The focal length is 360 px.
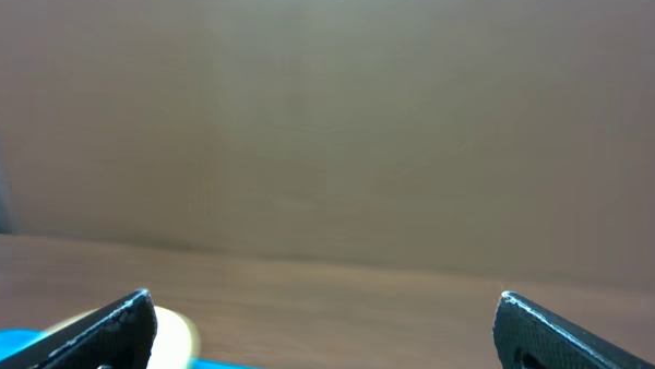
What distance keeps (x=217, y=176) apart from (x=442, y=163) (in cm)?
40.4

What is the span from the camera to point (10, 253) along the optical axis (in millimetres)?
715

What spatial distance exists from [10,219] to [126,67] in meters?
0.520

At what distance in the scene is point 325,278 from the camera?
0.603m

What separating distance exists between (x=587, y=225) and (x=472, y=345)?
0.284 metres

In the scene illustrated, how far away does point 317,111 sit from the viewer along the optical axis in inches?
23.24

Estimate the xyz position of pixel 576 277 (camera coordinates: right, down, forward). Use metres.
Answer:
(0.404, 0.151, 0.575)

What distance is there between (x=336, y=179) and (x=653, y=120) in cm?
45.9

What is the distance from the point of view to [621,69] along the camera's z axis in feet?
1.573

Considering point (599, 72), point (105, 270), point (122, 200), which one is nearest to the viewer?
point (599, 72)

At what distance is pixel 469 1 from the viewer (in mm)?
492

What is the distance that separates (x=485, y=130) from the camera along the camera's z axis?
21.32 inches

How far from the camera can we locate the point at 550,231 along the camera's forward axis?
1.848 feet

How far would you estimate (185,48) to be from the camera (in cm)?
60.6

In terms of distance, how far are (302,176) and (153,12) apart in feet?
1.256

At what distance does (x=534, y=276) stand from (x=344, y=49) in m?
0.484

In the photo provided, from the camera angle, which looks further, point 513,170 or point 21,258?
point 21,258

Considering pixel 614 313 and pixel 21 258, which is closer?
pixel 614 313

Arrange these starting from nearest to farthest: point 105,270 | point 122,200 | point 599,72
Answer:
1. point 599,72
2. point 105,270
3. point 122,200

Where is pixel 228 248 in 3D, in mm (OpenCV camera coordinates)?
(-198, 128, 707)

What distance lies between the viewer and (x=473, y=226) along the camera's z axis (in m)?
0.587

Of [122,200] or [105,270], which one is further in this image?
[122,200]

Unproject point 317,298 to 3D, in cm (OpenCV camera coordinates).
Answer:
(-1.6, 17.5, 54.6)
